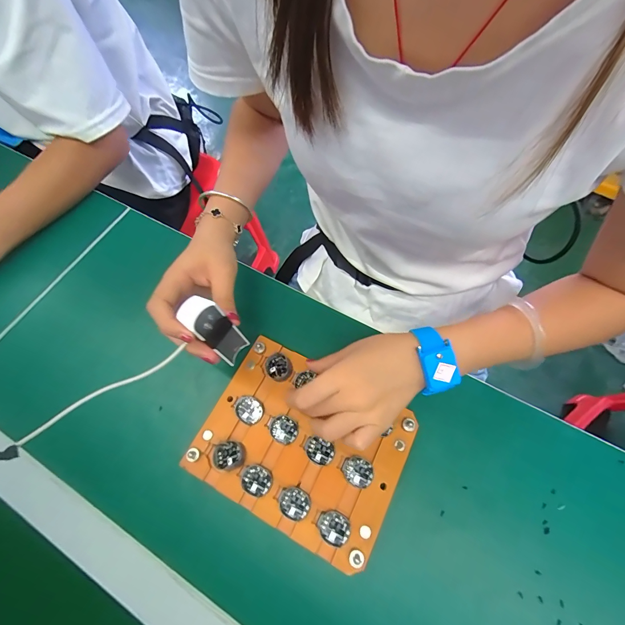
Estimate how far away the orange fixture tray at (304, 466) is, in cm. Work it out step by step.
Endpoints: (221, 395), (391, 501)
Actual size ≈ 19.4 cm
Size in pixels = √((391 - 221)² + (501 - 395)²) = 200 px
Focal length ≈ 330 px
Distance = focal length × actual size / size in pixels = 330 × 19.4 / 200 = 32.0 cm
